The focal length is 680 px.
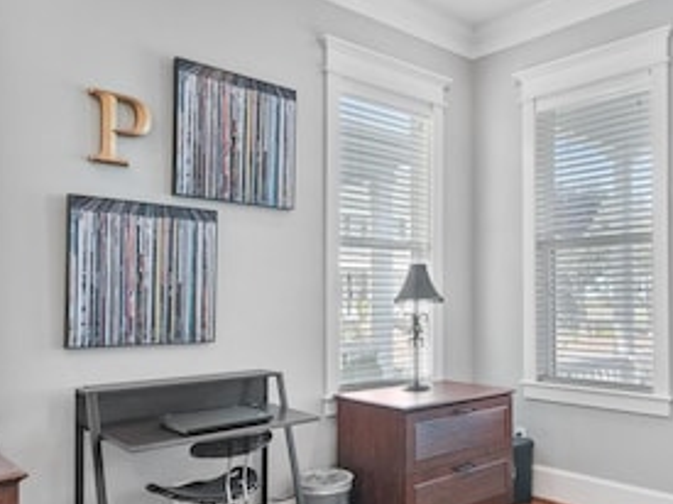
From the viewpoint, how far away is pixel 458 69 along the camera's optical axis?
171 inches

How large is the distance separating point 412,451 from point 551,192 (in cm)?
176

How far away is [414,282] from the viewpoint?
3563 millimetres

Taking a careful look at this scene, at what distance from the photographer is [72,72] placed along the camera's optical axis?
9.64 feet

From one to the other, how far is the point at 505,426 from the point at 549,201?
4.42 ft

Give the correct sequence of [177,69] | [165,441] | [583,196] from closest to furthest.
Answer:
[165,441], [177,69], [583,196]

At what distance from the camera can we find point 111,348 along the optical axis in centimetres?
295

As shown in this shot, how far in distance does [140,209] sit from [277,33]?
115 centimetres

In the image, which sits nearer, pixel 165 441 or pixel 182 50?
pixel 165 441

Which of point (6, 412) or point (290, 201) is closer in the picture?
point (6, 412)

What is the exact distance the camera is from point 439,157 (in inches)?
164

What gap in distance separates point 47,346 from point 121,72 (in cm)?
114

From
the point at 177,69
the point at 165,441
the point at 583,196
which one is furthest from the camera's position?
the point at 583,196

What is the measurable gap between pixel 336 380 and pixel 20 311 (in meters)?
1.49

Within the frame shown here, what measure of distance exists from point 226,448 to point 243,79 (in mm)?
1684

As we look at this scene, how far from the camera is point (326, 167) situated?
363 centimetres

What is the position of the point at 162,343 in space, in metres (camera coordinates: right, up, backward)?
(-0.71, -0.40, -3.05)

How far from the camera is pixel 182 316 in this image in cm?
310

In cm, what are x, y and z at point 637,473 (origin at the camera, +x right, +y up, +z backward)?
(160, -117, -331)

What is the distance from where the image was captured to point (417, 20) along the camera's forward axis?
4.07 m

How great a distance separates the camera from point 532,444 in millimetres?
3797

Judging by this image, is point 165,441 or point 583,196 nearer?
point 165,441

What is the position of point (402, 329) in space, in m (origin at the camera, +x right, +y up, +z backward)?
(0.41, -0.46, -3.96)
